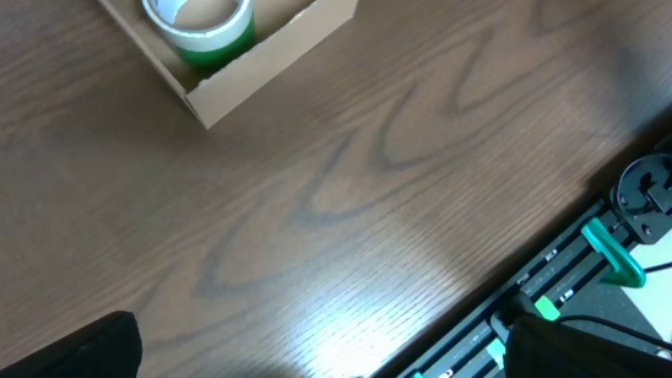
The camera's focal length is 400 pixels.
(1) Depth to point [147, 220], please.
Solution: Close to 0.368 m.
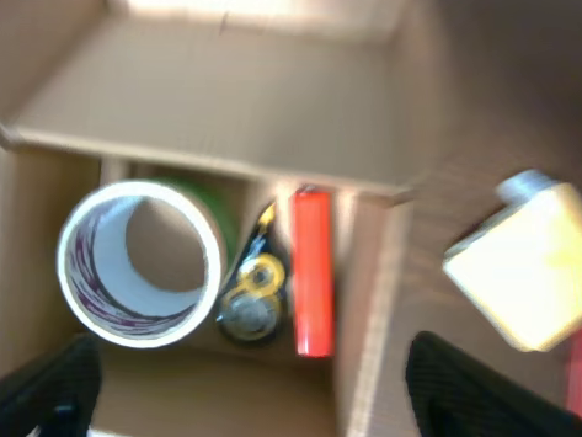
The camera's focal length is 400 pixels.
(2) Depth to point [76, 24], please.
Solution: Close to 0.226 m.
